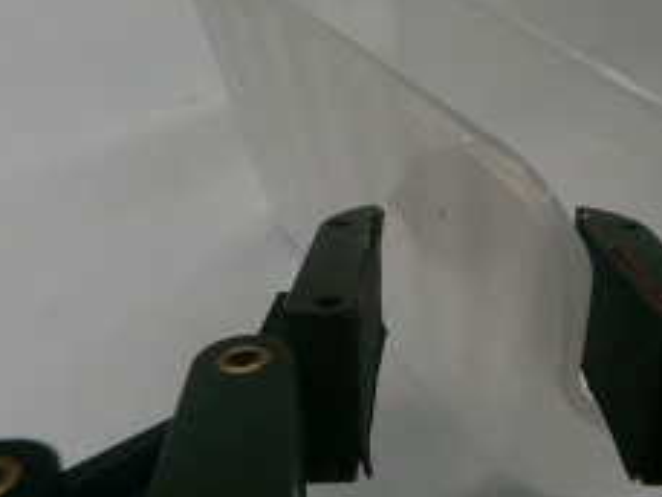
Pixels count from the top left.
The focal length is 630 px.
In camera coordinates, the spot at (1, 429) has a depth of 16 centimeters.
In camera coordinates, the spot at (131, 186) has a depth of 21 centimeters.
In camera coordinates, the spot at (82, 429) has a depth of 15 centimeters.
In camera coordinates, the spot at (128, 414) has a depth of 15 centimeters.
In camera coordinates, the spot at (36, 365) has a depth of 17 centimeters.
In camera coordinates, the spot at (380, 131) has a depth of 8 centimeters.
